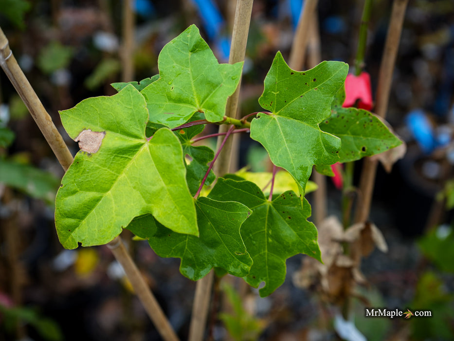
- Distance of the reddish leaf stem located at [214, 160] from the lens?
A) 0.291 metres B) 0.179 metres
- A)
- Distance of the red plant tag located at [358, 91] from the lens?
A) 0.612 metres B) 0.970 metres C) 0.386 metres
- C)
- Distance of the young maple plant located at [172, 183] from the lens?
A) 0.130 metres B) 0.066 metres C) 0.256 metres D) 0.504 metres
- C)
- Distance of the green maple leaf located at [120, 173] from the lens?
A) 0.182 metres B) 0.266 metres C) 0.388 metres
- B)
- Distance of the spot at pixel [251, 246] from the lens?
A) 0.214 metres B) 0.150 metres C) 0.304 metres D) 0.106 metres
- C)
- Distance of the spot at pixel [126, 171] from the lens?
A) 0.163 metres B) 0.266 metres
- B)
